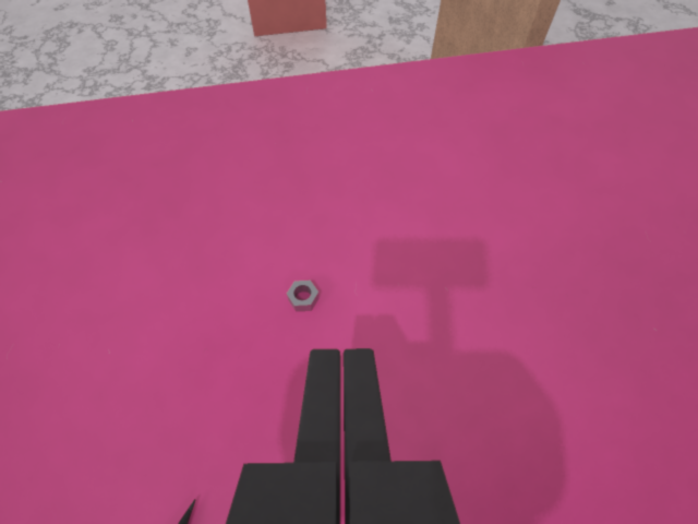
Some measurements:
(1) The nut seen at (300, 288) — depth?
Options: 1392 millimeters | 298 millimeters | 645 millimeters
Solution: 298 millimeters
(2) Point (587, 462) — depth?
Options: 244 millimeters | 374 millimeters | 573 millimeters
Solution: 244 millimeters
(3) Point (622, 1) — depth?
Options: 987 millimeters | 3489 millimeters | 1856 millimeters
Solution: 1856 millimeters
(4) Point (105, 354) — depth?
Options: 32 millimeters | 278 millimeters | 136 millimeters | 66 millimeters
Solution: 278 millimeters
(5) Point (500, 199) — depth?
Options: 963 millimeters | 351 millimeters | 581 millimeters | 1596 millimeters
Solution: 351 millimeters
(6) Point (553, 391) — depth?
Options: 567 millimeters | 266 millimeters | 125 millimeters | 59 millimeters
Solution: 266 millimeters
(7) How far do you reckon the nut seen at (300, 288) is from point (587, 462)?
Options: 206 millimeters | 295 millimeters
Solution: 206 millimeters
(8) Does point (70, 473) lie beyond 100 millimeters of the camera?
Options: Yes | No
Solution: Yes
